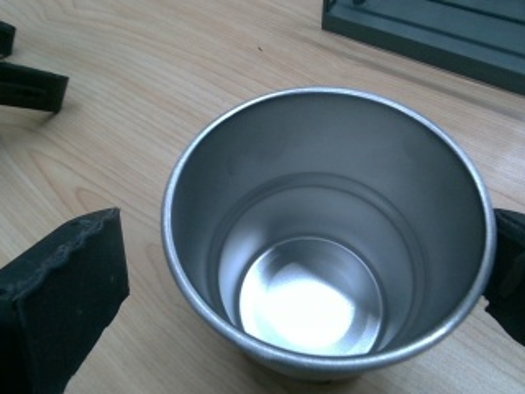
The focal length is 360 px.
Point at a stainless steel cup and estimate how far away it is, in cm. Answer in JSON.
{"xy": [330, 224], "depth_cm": 15.5}
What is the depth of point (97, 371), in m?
0.15
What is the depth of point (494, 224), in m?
0.07
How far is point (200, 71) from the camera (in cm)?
25.0
